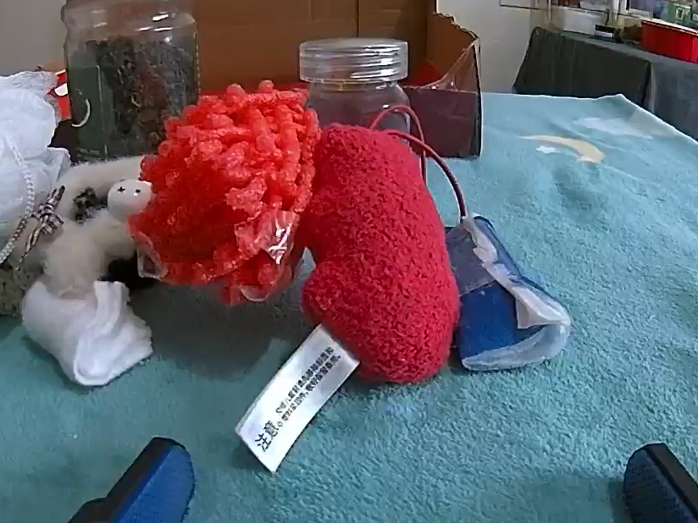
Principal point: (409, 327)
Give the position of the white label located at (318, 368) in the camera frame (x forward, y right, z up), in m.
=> (0.123, -0.021, -0.016)
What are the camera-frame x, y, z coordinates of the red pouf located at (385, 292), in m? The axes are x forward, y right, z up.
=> (0.125, -0.005, 0.002)
